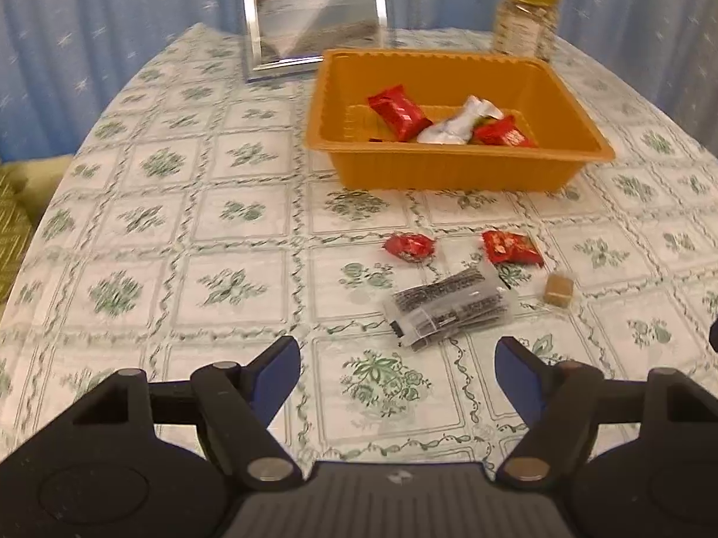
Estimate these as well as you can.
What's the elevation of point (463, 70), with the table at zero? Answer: around 4.8 cm
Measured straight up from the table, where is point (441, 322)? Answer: around 2.0 cm
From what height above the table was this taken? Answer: around 24.1 cm
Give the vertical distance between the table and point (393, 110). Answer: around 2.9 cm
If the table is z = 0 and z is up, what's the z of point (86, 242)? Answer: around 0.0 cm
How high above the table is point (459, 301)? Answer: around 2.1 cm
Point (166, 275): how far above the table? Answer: around 0.0 cm
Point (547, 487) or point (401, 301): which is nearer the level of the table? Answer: point (401, 301)
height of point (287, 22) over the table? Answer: around 7.6 cm
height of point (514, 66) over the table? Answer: around 5.8 cm
